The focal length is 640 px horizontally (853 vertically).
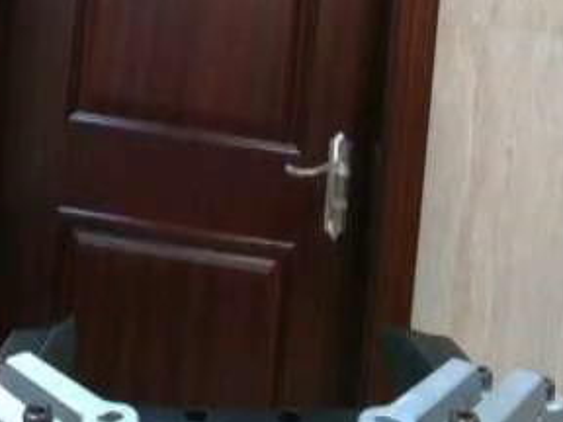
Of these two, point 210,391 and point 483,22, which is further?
point 210,391

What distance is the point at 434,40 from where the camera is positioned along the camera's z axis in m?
1.10

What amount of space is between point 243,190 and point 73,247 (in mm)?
328

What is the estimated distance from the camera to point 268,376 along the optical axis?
48.18 inches

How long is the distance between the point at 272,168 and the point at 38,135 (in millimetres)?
441

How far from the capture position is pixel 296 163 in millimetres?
1203

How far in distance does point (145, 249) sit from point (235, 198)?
183 mm

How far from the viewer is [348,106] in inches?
47.61

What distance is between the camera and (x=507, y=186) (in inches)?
45.56

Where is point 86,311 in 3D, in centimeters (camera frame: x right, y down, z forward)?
(-36.3, 14.1, 116.6)

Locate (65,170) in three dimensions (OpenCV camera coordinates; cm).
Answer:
(-40.3, -5.5, 114.5)

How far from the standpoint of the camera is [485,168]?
1.15 meters

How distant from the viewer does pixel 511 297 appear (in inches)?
46.06

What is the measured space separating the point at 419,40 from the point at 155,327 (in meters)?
0.61

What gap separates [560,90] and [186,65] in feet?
2.16

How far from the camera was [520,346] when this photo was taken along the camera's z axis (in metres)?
1.18

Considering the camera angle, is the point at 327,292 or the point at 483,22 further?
the point at 327,292

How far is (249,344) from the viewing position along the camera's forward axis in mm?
1214

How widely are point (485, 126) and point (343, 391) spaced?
0.44 metres

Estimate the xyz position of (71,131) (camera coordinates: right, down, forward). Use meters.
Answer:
(-0.392, -0.110, 1.142)
